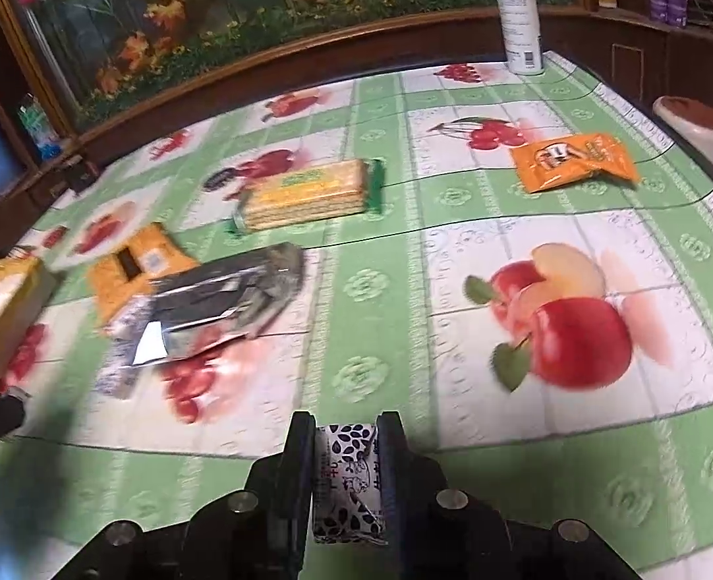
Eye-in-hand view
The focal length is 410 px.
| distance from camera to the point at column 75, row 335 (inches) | 10.3 |
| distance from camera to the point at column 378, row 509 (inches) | 3.6 |
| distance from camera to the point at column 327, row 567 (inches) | 4.7 |
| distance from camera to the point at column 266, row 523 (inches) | 2.6 |
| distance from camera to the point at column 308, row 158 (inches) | 13.8 |
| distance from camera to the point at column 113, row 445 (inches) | 7.0 |
